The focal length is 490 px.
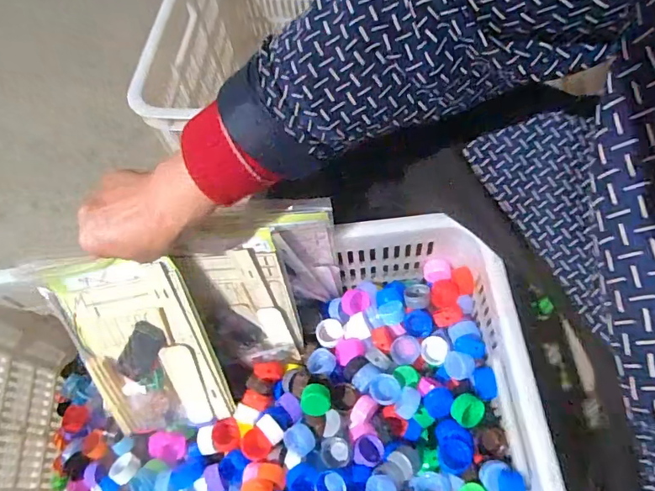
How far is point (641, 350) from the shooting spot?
188 mm

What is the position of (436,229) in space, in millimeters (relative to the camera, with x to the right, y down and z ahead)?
(117, -17, 522)

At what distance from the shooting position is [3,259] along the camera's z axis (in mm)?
959

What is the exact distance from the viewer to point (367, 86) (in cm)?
30.4

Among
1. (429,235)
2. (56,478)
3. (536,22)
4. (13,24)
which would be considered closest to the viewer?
(536,22)

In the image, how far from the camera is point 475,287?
0.54m

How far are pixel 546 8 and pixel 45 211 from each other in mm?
983

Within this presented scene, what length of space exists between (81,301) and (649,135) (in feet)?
1.70

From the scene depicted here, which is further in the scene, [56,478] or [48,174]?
[48,174]

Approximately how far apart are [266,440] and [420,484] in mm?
170

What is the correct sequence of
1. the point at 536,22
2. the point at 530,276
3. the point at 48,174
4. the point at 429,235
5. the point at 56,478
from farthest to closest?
the point at 48,174 → the point at 56,478 → the point at 429,235 → the point at 530,276 → the point at 536,22

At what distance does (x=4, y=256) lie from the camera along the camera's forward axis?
96.3 centimetres

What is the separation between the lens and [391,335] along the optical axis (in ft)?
1.91

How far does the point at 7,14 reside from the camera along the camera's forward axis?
134.1cm

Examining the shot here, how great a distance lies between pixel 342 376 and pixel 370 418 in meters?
0.06

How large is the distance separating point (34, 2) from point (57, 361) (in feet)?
3.78

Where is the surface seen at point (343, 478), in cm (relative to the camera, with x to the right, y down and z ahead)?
(1.7, 24.2, 50.4)

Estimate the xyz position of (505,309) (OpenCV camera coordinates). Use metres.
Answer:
(0.181, 0.065, 0.489)

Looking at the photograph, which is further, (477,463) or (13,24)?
(13,24)

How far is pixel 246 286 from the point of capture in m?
0.53

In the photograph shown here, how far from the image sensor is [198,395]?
0.54 metres

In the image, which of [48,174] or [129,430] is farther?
[48,174]

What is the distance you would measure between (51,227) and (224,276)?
2.043 ft
